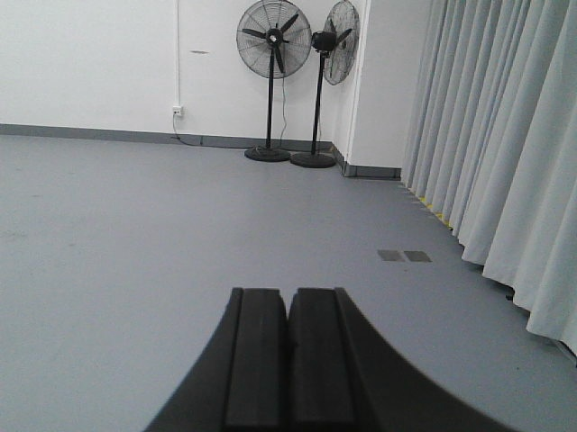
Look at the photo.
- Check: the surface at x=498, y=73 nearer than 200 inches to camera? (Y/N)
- Y
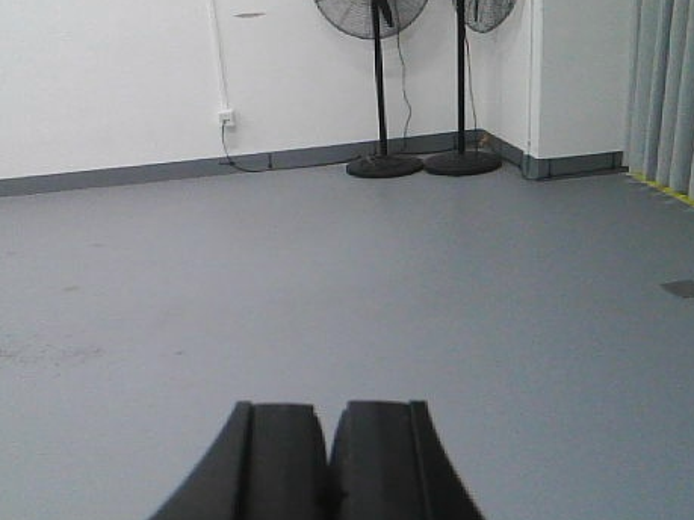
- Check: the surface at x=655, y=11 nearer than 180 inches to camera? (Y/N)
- Y
